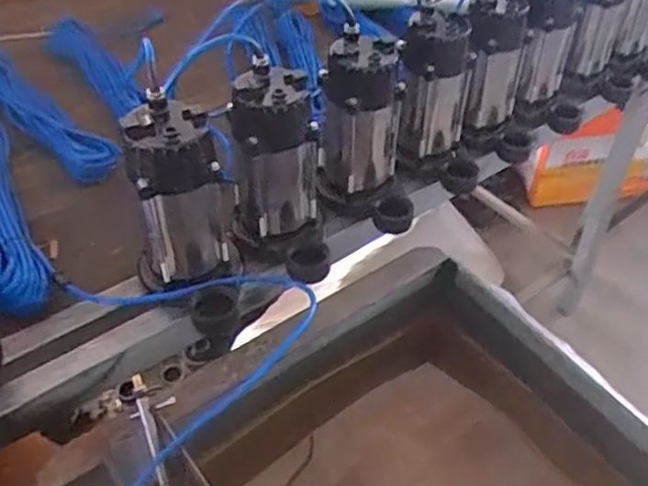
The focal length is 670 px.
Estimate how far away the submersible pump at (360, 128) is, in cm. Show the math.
Edges: (356, 27), (356, 219)
Real size: about 25.8 cm
Apparent size = 219 - 27 = 192 px
Depth = focal length * real size / apparent size = 670 * 25.8 / 192 = 90.0 cm
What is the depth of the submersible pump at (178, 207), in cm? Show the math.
Edges: (161, 91), (197, 362)
Real size: about 31.2 cm
Apparent size = sqrt((197 - 161)^2 + (362 - 91)^2) = 273 px
Depth = focal length * real size / apparent size = 670 * 31.2 / 273 = 76.6 cm
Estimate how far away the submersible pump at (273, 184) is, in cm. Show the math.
Edges: (266, 58), (288, 274)
Real size: about 26.3 cm
Apparent size = sqrt((288 - 266)^2 + (274 - 58)^2) = 217 px
Depth = focal length * real size / apparent size = 670 * 26.3 / 217 = 81.2 cm
